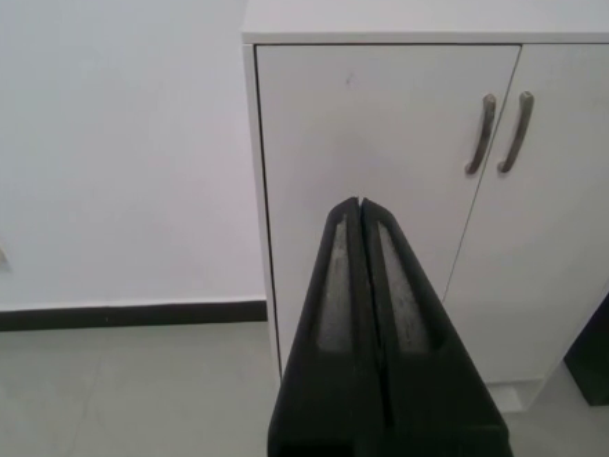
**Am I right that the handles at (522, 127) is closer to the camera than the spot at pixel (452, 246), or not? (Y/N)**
Y

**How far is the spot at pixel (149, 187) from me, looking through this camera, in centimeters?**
75.7cm

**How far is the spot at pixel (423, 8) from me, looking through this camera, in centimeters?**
39.8cm

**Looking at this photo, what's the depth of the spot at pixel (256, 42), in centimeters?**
35.4cm

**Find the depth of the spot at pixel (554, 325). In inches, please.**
25.5in

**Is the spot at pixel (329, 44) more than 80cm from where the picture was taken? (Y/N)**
N

